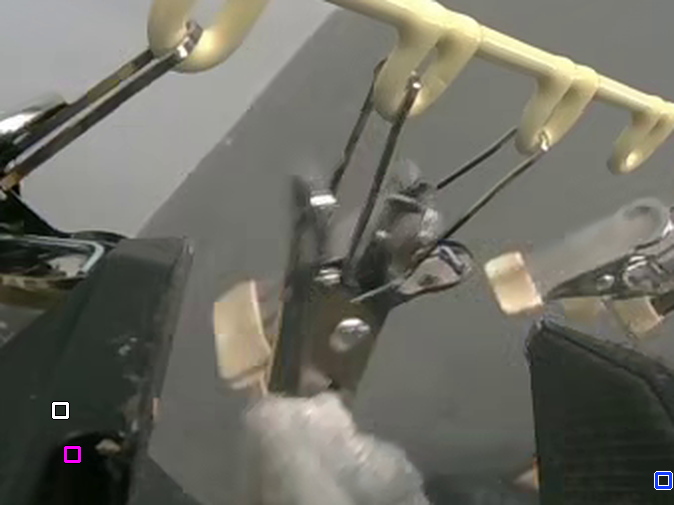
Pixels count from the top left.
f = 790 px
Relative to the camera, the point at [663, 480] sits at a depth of 2.9 inches.
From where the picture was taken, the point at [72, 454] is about 2.4 inches away.
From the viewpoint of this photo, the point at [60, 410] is 2.5 inches away.
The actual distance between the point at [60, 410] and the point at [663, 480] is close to 2.2 inches.
